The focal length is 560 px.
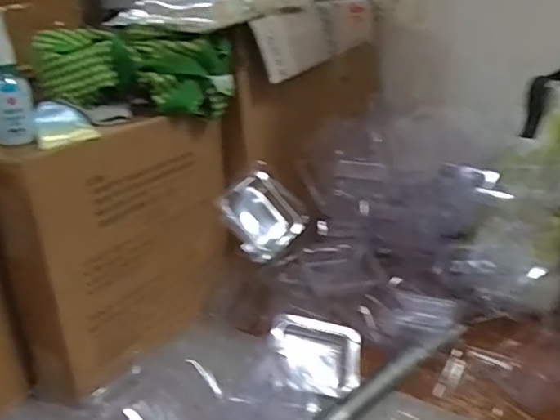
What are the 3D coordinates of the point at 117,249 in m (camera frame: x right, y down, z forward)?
(-0.176, 0.043, 0.608)

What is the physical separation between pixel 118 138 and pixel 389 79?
51.8cm

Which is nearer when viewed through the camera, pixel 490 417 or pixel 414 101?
pixel 490 417

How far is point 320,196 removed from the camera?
771mm

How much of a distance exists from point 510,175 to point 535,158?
0.04 m

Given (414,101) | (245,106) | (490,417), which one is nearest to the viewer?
(490,417)

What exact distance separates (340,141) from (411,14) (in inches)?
11.38

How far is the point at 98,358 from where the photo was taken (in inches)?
23.49

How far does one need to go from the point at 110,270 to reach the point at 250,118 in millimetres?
252

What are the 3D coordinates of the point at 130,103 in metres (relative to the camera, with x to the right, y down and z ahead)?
(-0.181, -0.129, 0.682)

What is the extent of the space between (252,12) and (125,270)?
0.33m

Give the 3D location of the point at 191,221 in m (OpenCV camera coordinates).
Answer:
(-0.110, 0.014, 0.698)

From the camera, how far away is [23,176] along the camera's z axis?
55.4 cm

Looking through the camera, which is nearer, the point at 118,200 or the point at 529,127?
the point at 118,200

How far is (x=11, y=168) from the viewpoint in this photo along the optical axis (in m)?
0.54

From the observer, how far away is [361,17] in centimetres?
89.2

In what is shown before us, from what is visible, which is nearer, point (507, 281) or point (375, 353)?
point (375, 353)

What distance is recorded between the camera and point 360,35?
0.91 meters

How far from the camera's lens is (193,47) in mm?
624

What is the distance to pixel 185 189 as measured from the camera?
0.68 m

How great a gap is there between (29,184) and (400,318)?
422 mm

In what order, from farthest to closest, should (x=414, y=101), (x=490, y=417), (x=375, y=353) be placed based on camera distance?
(x=414, y=101) > (x=375, y=353) > (x=490, y=417)

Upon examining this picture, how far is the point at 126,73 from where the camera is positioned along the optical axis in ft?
2.11
